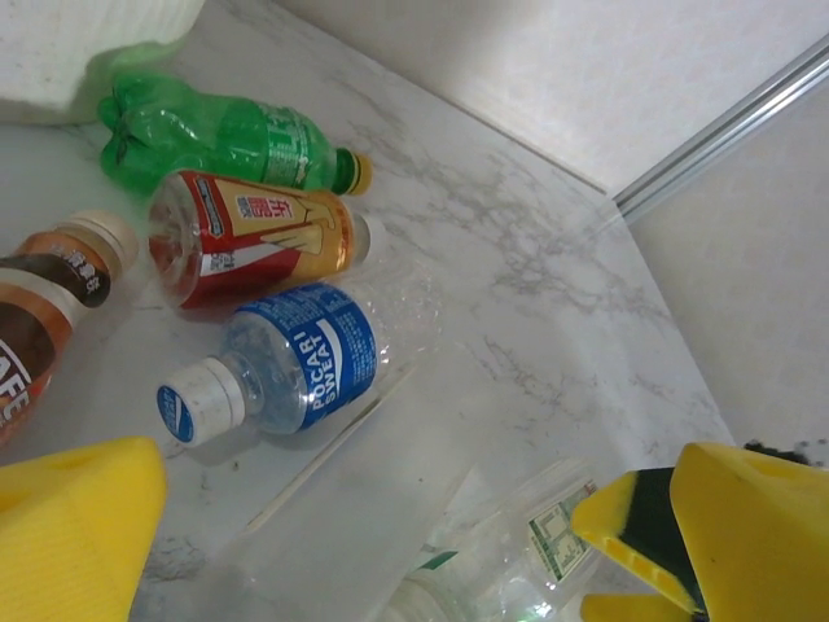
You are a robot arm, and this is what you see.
- Please say if the blue-labelled bottle at 292,364 is on the left or right of the tool.
= left
- Along the approach direction, how far must the gripper still advance to reach the blue-labelled bottle at 292,364, in m? Digits only.
= 0.102
